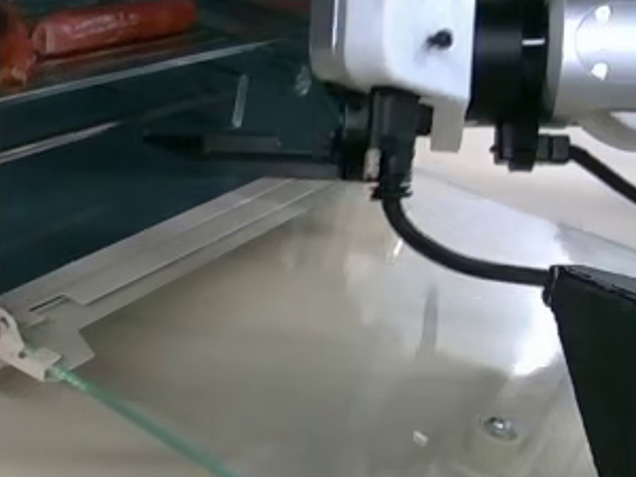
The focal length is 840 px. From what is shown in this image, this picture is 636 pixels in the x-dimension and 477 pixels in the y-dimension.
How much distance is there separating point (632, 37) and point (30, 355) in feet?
0.684

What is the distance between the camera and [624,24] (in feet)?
0.897

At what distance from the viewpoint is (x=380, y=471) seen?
0.927ft

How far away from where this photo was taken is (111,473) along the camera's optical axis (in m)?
0.258

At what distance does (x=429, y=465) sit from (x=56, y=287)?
13.8cm

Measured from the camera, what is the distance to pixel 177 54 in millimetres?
374

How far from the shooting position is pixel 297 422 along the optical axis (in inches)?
11.68

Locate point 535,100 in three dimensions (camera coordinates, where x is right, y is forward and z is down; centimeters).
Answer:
(7.0, 28.6, -4.6)

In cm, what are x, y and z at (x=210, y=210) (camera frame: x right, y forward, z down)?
(-4.2, 32.5, -1.1)

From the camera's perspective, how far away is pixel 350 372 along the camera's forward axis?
0.329 meters

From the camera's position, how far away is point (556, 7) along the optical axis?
0.276m

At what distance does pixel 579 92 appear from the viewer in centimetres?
27.8

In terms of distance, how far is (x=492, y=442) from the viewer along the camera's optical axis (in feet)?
1.000

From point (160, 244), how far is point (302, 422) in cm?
8.0

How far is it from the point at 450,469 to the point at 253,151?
133 mm

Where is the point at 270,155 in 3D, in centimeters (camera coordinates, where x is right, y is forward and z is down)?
(-1.8, 31.2, -3.1)
